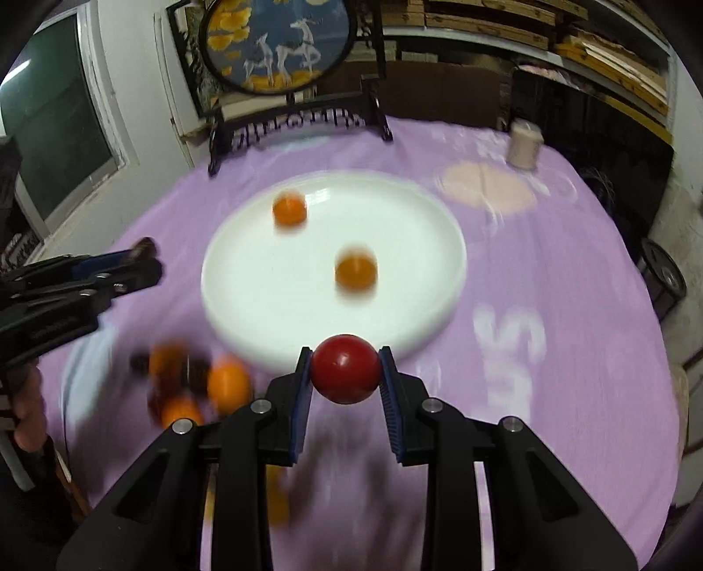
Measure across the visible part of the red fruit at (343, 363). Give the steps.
True span ≈ 3.0 cm
Edges: (336, 335), (353, 404)
Apparent span = √((353 − 336)² + (404 − 335)²) = 71 px
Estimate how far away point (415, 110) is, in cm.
95.7
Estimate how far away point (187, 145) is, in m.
1.161
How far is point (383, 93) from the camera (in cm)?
94.7
